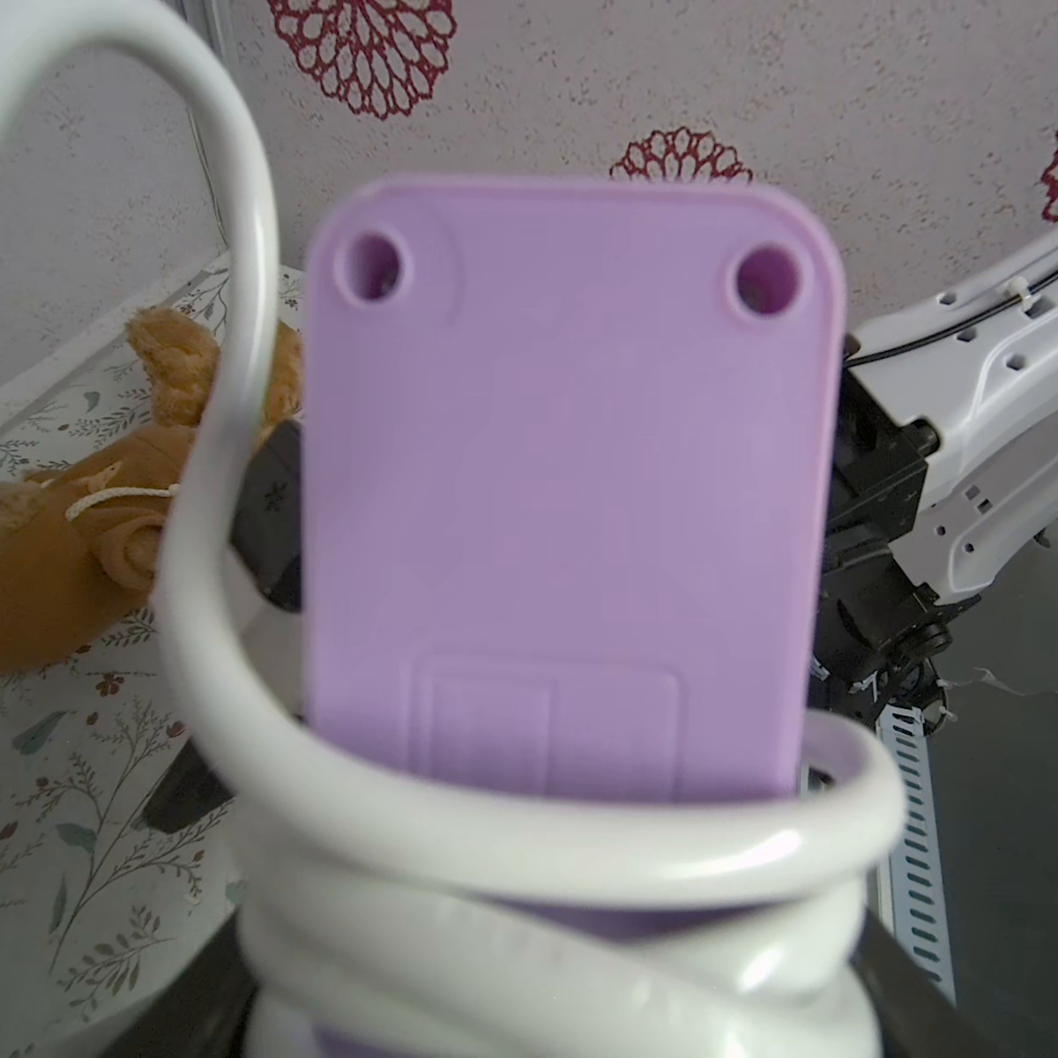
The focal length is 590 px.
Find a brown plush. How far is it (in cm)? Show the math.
Pixel: (30, 578)
Opposite edges: (29, 477), (89, 641)
Span in pixels = √((89 − 29)² + (641 − 477)²) = 175 px
Physical span ≈ 10.7 cm
Depth = focal length × physical span / span in pixels = 590 × 10.7 / 175 = 36.1 cm
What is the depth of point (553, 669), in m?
0.058
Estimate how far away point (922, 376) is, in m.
0.207
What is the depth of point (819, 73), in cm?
49.9
